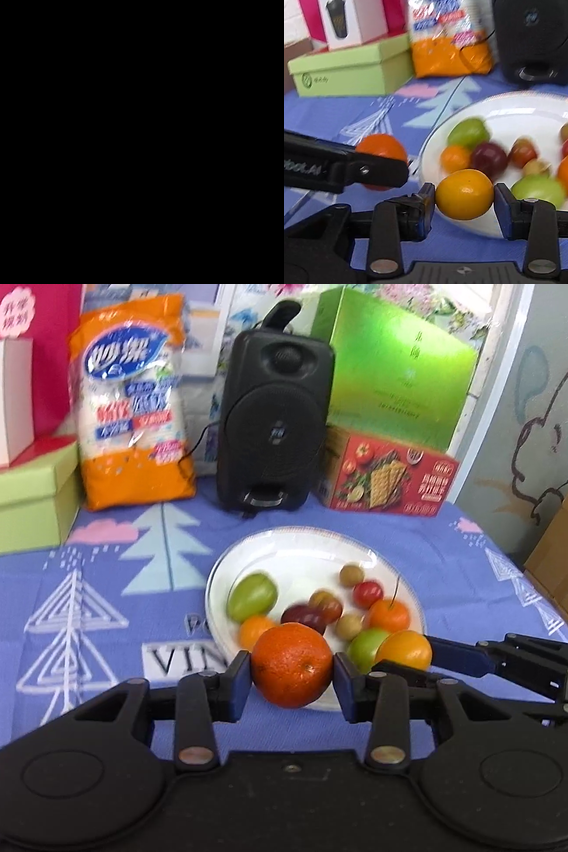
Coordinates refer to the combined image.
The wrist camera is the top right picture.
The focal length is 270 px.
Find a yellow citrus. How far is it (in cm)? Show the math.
Pixel: (465, 194)
Opposite edges: (463, 169), (465, 220)
Size in pixels = √((465 − 463)² + (220 − 169)²) = 51 px
Real size ≈ 2.6 cm
Depth = focal length × real size / size in pixels = 270 × 2.6 / 51 = 13.8 cm
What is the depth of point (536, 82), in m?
0.397
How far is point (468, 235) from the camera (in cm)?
20.7
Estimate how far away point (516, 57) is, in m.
0.389
